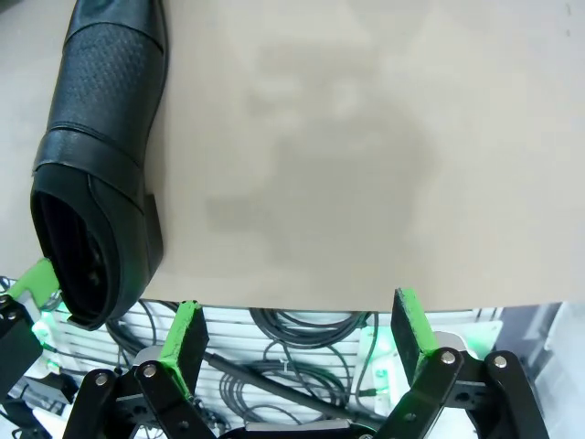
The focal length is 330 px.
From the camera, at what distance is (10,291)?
0.444 feet

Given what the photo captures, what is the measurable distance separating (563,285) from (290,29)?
0.352 m

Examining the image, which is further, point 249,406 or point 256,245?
point 249,406

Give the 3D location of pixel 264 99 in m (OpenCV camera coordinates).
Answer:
(-0.020, -0.088, 0.215)

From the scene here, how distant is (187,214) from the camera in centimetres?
25.7

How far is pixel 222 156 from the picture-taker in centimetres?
23.4

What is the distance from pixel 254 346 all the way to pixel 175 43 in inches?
17.66

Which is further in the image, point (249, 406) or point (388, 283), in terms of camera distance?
point (249, 406)

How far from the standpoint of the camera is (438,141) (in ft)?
0.714

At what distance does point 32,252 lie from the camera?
0.956 ft

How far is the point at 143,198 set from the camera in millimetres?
209

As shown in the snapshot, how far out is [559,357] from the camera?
4.090ft

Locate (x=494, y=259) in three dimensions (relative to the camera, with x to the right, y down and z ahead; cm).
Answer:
(17.8, 2.7, 25.5)

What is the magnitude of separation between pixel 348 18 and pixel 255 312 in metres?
0.396

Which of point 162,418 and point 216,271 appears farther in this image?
point 216,271

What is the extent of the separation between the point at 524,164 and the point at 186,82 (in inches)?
10.45

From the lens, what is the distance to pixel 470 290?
10.63 inches

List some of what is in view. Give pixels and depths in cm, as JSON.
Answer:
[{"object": "shoe", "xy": [101, 156], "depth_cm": 16.3}]
